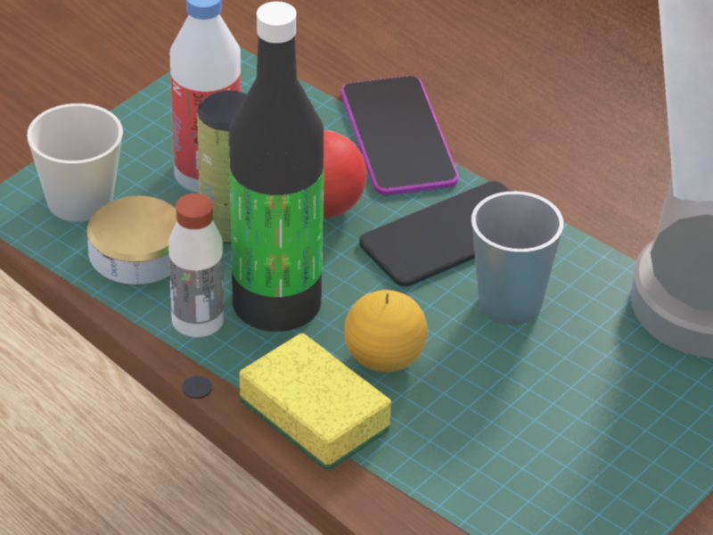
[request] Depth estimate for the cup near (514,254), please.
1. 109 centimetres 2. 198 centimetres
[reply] 2
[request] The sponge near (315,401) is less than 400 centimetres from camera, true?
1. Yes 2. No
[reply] 1
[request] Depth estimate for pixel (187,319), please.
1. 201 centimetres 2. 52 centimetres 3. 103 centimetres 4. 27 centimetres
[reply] 1
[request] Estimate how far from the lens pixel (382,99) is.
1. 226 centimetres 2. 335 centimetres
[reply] 1
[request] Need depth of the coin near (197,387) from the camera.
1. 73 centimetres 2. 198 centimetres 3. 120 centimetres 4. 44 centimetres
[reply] 2
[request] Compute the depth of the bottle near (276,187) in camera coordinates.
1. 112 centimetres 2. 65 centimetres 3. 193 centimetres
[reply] 3
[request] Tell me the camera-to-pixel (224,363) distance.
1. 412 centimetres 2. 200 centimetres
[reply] 2
